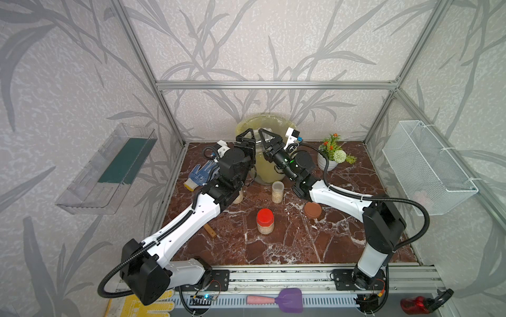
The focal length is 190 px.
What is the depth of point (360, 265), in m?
0.64
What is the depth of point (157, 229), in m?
0.90
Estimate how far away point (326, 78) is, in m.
0.96
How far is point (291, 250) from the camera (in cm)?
82.5
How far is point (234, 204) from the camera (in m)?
0.96
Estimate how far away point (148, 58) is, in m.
0.87
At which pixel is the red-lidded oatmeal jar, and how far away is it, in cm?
(265, 218), 78.0 cm
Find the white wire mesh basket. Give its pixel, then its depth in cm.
(439, 186), 61.5 cm
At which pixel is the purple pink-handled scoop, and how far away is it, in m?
(289, 300), 0.706 m
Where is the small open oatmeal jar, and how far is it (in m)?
(277, 190), 0.916 m
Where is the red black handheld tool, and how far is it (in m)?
(419, 303), 0.632 m
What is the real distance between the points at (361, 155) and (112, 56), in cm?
127.7
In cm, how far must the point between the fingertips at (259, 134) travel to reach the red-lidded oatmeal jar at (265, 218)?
33.4
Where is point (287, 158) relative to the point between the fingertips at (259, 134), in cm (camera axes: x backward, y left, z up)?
4.6, -9.8, -8.7
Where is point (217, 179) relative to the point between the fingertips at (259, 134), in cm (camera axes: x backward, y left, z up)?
13.5, 11.9, -15.0
